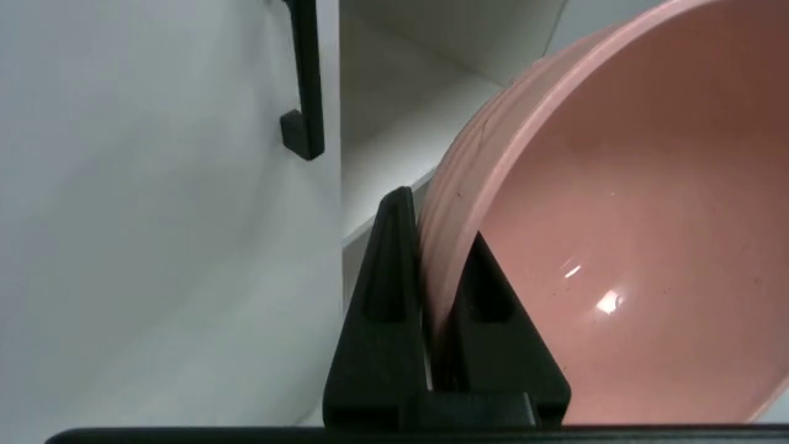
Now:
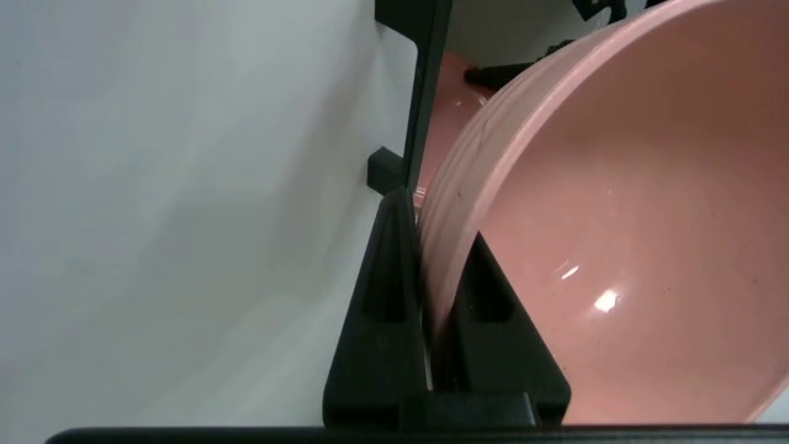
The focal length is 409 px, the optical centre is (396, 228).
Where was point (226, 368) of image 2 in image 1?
[142, 289]
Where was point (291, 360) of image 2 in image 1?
[218, 300]
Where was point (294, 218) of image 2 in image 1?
[192, 155]
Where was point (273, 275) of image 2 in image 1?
[179, 206]
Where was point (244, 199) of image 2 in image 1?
[134, 127]
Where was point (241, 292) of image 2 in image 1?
[146, 216]
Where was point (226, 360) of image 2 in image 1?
[141, 281]
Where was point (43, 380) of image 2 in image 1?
out of view
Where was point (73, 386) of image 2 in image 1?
out of view
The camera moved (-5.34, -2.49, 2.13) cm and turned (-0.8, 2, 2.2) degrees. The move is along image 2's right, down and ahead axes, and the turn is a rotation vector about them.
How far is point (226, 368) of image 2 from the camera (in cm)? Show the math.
Match in image 1: (142, 289)
Lens distortion: small
With the camera's turn undone = (142, 289) rotated by (0.8, -2, -2.2) degrees = (125, 295)
Shift in x = 125 - 226 = -101 px
Pixels from centre = 125 - 396 = -271 px
Depth = (focal length × move right - pixels from centre × move ahead) / shift = (409 × (-5.34) - (-271) × 2.13) / (-101) = (-2184.06 - (-577.23)) / (-101) = -1606.83 / (-101) = 15.9 cm
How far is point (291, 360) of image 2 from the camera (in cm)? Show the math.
Match in image 1: (218, 300)
Lens distortion: small
With the camera's turn undone = (218, 300) rotated by (0.8, -2, -2.2) degrees = (204, 302)
Shift in x = 204 - 291 = -87 px
Pixels from centre = 204 - 396 = -192 px
Depth = (focal length × move right - pixels from centre × move ahead) / shift = (409 × (-5.34) - (-192) × 2.13) / (-87) = (-2184.06 - (-408.96)) / (-87) = -1775.1 / (-87) = 20.4 cm
